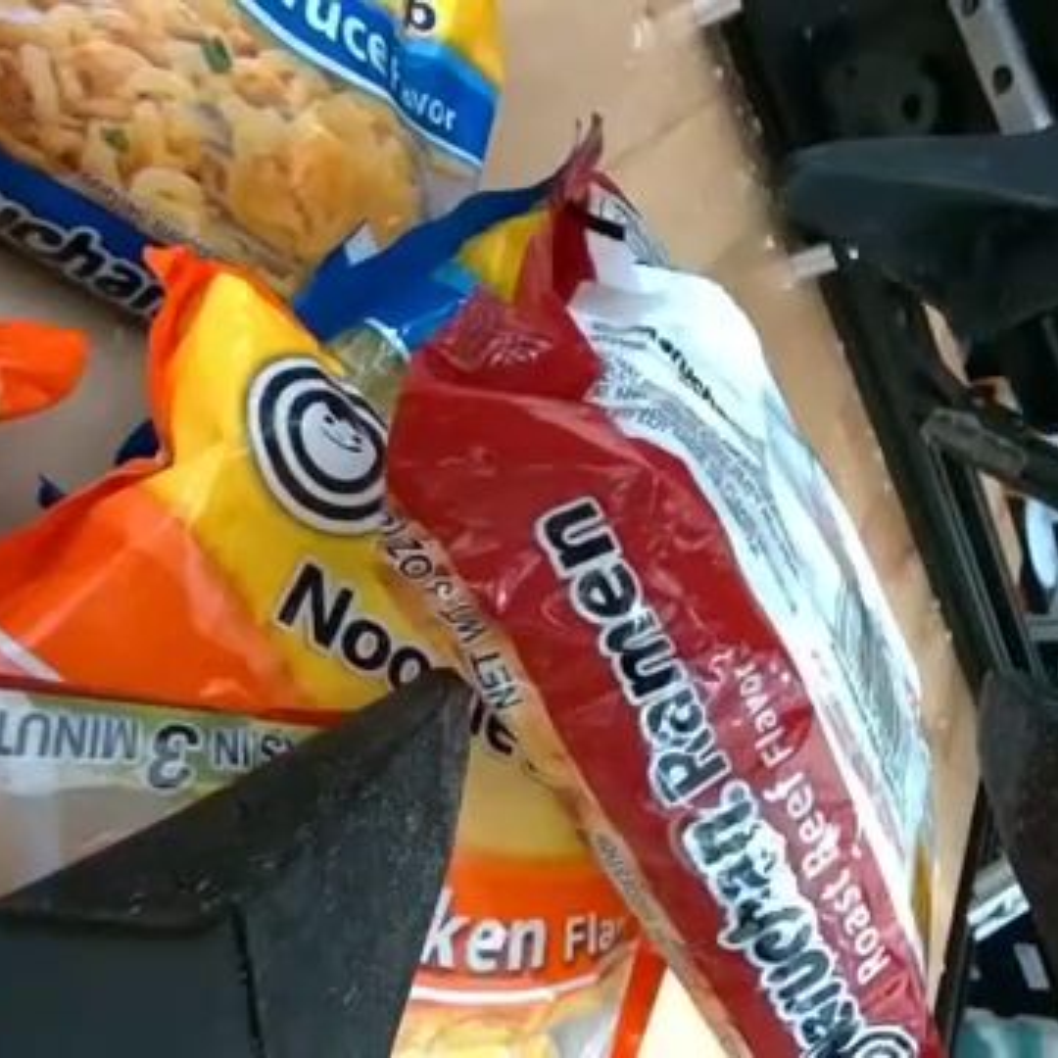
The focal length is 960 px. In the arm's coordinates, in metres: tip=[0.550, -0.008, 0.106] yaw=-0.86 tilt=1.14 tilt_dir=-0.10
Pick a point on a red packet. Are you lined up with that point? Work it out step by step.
Red packet: at (695, 589)
Going straight down, the gripper lands at: (675, 709)
Offset right in the image ≈ -0.002 m
Offset up in the image ≈ 0.013 m
Image right, in the arm's axes = (cos(yaw), sin(yaw)) = (cos(-0.86), sin(-0.86)) = (0.652, -0.758)
Image up, in the arm's axes = (-sin(yaw), cos(yaw)) = (0.758, 0.652)
Move = offset right × image right + offset up × image up = -0.002 × (0.652, -0.758) + 0.013 × (0.758, 0.652) = (0.009, 0.010) m
Target = tip + move = (0.550, -0.008) + (0.009, 0.010) = (0.559, 0.002) m
Length of the move = √(0.009² + 0.010²) = 0.013 m
Lined up (within 0.02 m)? 0.013 < 0.02, so yes
